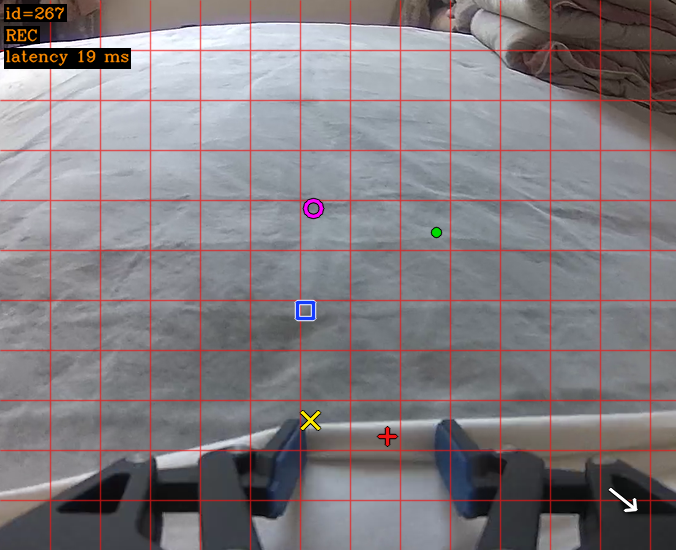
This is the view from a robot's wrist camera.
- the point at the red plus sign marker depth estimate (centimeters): 15.8
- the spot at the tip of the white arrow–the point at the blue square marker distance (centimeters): 17.5
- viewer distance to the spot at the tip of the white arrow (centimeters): 6.8
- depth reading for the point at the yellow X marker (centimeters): 17.3
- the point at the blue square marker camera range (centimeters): 22.3
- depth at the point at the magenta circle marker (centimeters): 30.2
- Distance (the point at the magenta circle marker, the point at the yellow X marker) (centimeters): 16.4
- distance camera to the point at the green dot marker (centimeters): 28.8
